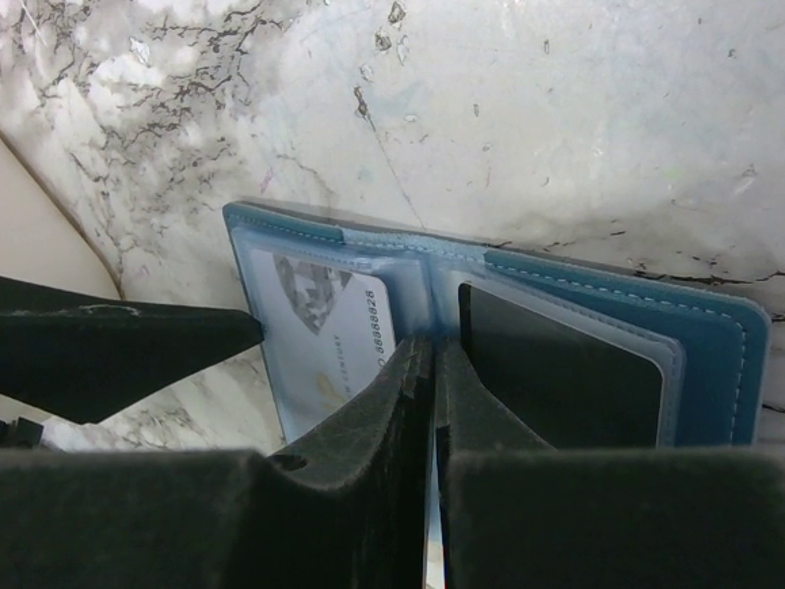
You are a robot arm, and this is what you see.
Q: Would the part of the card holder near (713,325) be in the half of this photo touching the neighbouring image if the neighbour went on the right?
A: yes
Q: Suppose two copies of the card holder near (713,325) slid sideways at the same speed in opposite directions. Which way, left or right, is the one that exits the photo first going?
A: right
